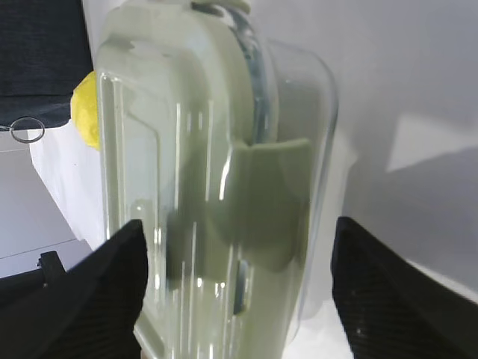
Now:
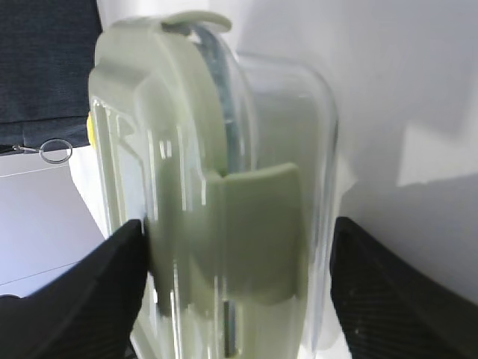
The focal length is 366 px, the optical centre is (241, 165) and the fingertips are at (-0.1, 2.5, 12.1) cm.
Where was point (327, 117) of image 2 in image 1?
[329, 102]
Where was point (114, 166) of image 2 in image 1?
[118, 142]
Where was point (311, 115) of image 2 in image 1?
[313, 102]
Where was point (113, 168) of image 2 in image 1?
[116, 144]
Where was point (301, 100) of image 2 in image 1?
[308, 85]
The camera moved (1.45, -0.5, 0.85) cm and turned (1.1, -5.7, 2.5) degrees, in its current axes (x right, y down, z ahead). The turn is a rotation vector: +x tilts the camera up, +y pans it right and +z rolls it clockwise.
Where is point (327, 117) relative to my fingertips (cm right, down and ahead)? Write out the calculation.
Same point in image 1: (329, 102)
Lens distortion: small
Corrected for the turn = (329, 102) rotated by (-1.1, 5.7, -2.5) degrees = (365, 103)
Parallax in x = 365 - 327 = 38 px
Pixels from centre = 365 - 241 = 124 px
Depth = (focal length * move right - pixels from centre * move ahead) / parallax = (366 * 1.45 - 124 * 0.85) / 38 = (530.7 - 105.4) / 38 = 425.3 / 38 = 11.2 cm
Right of the camera = (x - centre x) * depth / focal length = (327 - 241) * 11.2 / 366 = 2.6 cm
Down from the camera = (y - centre y) * depth / focal length = (117 - 165) * 11.2 / 366 = -1.5 cm
Offset = (right, down, depth) - fingertips = (2.6, -1.5, 11.2) - (-0.1, 2.5, 12.1) = (2.7, -4.0, -0.9) cm
Between the fingers? no
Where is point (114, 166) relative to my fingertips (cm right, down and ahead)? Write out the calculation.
Same point in image 1: (118, 142)
Lens distortion: small
Corrected for the turn = (118, 142) rotated by (-1.1, 5.7, -2.5) degrees = (157, 154)
Parallax in x = 157 - 114 = 43 px
Pixels from centre = 157 - 241 = -84 px
Depth = (focal length * move right - pixels from centre * move ahead) / parallax = (366 * 1.45 - (-84) * 0.85) / 43 = (530.7 - (-71.4)) / 43 = 602.1 / 43 = 14.0 cm
Right of the camera = (x - centre x) * depth / focal length = (114 - 241) * 14.0 / 366 = -4.9 cm
Down from the camera = (y - centre y) * depth / focal length = (166 - 165) * 14.0 / 366 = 0.0 cm
Offset = (right, down, depth) - fingertips = (-4.9, 0.0, 14.0) - (-0.1, 2.5, 12.1) = (-4.8, -2.5, 1.9) cm
Between the fingers? no
